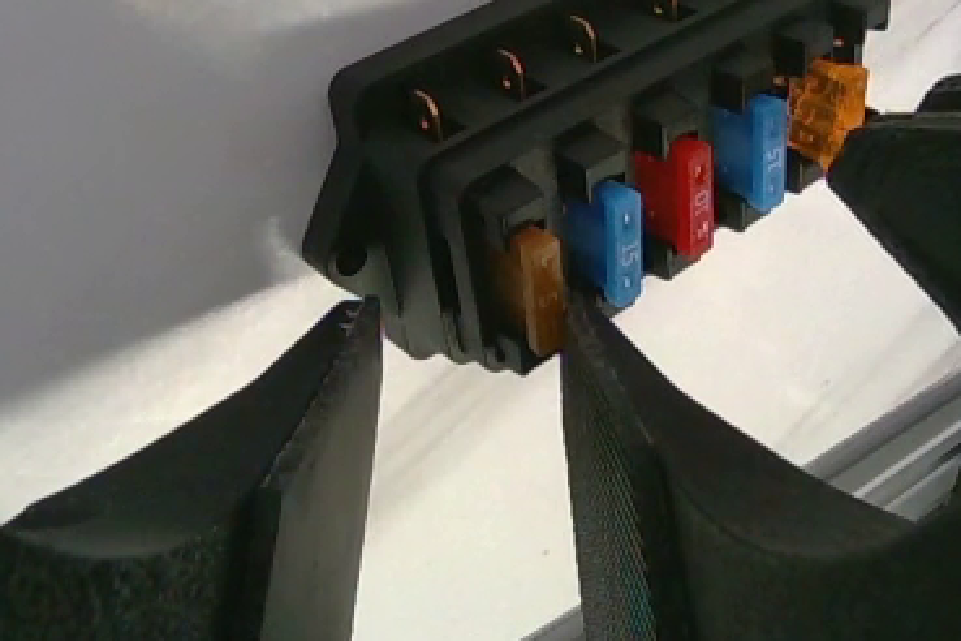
Looking at the image, is the small orange fuse seen at [529, 267] situated on the gripper's left or right? Return JSON. -> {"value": "right"}
